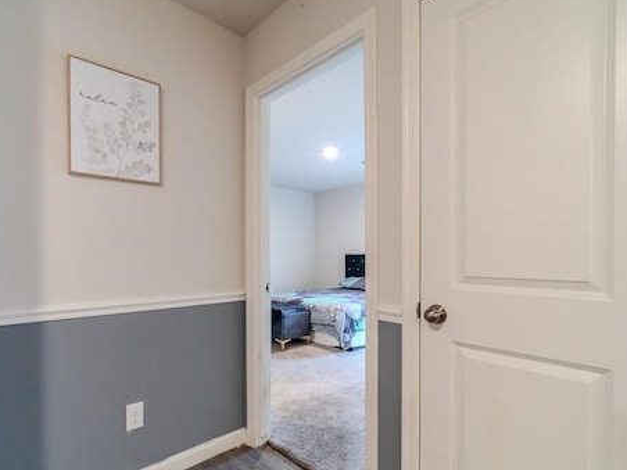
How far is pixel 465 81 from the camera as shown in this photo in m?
1.21

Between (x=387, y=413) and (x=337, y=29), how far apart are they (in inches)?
63.7

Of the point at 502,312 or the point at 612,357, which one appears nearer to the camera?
the point at 612,357

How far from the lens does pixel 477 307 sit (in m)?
1.16

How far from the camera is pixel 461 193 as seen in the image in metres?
1.21

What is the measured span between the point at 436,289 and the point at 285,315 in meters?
3.09

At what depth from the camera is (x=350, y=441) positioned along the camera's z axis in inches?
80.4

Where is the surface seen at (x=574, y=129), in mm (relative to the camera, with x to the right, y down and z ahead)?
(684, -274, 1020)

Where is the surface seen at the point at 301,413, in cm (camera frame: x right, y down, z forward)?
(-10, 127, 241)

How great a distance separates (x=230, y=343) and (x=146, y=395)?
519 millimetres

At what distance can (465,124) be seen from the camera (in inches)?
47.6

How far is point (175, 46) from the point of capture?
1815 mm

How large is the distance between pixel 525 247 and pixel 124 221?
5.17ft

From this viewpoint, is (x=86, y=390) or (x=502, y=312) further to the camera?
(x=86, y=390)

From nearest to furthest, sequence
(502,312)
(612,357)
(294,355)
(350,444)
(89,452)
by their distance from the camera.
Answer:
(612,357)
(502,312)
(89,452)
(350,444)
(294,355)

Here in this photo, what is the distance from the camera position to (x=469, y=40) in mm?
1213

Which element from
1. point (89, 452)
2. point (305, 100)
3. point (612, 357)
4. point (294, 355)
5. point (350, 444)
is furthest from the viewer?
point (294, 355)

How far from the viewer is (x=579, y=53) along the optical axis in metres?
1.02

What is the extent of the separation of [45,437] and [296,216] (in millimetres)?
5926

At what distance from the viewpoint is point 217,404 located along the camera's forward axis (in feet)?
6.13

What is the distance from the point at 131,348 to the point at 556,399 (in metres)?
1.63

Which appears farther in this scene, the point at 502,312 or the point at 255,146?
the point at 255,146

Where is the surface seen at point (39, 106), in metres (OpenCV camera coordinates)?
(-1.12, -0.52, 1.35)
